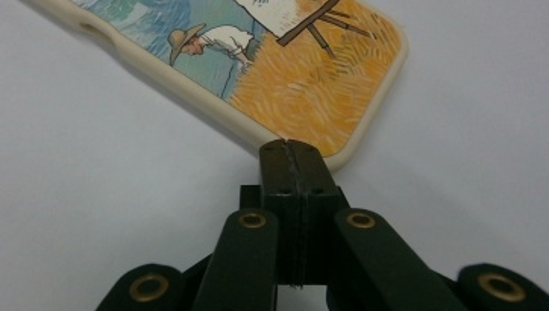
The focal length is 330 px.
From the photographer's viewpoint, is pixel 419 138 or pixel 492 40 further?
pixel 492 40

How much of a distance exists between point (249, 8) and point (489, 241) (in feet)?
0.412

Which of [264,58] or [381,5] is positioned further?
[381,5]

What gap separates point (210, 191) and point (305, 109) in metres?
0.041

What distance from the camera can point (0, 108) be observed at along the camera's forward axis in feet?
0.344

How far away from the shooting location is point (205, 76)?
0.116 meters

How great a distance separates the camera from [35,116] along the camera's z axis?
0.106 m

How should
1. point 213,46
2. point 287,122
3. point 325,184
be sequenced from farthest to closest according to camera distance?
point 213,46
point 287,122
point 325,184

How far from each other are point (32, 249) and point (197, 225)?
0.157 feet

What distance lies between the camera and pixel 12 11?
0.388 ft

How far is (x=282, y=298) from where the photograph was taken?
10.0 centimetres

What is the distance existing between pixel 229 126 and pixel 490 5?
15.2 centimetres

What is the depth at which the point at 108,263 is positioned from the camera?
9.5 centimetres

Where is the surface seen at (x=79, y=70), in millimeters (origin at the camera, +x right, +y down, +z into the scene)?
(-71, -31, 115)

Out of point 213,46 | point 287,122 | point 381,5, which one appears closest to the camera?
point 287,122

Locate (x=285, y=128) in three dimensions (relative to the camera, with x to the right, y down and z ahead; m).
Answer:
(0.003, -0.008, 0.099)

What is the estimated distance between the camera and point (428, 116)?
138mm

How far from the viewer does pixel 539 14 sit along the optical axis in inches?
6.88

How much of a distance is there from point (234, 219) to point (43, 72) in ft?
0.316

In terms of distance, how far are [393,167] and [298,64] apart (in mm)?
53

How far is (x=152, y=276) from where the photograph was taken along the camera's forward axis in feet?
0.185

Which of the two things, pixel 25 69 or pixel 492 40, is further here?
pixel 492 40

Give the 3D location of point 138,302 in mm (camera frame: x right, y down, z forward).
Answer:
(-21, 23, 51)
